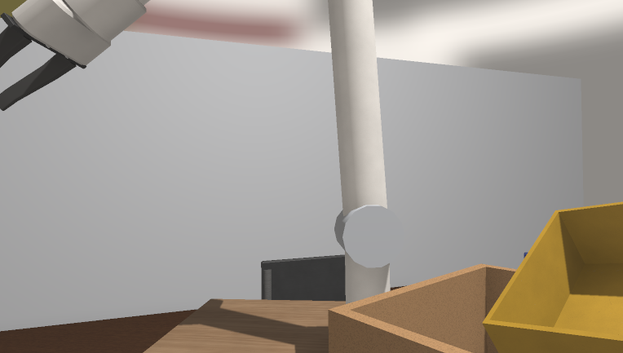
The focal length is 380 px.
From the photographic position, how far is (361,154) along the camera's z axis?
1.554 feet

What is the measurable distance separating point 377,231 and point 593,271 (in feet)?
0.703

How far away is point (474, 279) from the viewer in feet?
1.438

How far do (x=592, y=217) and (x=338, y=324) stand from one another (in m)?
0.241

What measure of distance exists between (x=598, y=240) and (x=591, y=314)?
0.072 meters

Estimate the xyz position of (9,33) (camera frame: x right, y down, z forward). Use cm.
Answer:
(-34.1, -16.1, 43.2)

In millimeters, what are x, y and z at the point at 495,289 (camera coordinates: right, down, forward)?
(221, 136, 447)

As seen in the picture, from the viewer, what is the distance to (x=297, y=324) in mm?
600

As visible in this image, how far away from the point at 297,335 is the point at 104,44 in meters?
0.491

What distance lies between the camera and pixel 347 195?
485 millimetres

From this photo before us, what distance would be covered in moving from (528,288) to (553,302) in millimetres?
35

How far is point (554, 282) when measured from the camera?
12.43 inches

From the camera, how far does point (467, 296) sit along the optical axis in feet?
1.401

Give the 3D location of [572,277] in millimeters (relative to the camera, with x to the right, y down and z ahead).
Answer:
(234, 91, 332)

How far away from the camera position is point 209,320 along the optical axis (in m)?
0.626

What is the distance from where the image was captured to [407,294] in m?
0.357

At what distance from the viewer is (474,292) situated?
438 millimetres

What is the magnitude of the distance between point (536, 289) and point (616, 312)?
0.181ft
